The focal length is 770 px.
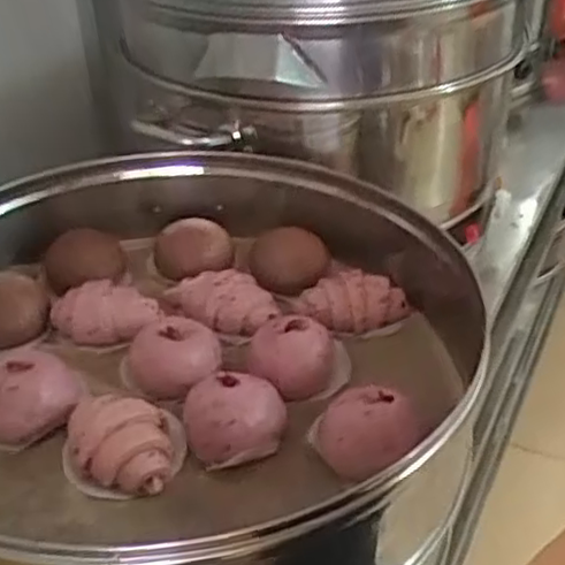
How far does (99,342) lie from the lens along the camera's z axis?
0.721 metres

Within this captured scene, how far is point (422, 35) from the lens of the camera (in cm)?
82.5

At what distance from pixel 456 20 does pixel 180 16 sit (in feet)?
0.962

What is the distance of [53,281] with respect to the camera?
0.772 m

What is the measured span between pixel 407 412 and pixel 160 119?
49.4cm

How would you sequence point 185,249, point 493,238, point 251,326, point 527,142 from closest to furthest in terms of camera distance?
point 251,326 → point 185,249 → point 493,238 → point 527,142

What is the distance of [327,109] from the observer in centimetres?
82.3

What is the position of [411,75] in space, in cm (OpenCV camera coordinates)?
(14.7, -23.7, 88.5)

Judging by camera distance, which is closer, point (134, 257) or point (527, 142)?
point (134, 257)

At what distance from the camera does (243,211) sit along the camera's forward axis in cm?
86.8

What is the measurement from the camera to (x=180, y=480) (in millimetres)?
614

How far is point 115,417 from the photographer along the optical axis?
0.593 metres

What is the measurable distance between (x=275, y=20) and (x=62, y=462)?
0.453m

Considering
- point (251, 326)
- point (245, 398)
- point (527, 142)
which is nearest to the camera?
point (245, 398)

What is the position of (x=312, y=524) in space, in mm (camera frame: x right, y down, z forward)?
(17, 139, 444)

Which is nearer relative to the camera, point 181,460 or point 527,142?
point 181,460

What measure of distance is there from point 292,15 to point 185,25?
0.117m

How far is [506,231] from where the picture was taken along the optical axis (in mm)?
1092

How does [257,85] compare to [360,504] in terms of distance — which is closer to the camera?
[360,504]

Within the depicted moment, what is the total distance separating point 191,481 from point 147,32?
0.528 meters

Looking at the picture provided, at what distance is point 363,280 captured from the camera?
74.2cm

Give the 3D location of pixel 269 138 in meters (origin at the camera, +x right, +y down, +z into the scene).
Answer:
(-0.014, -0.157, 0.842)

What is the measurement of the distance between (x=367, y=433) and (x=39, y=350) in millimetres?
307
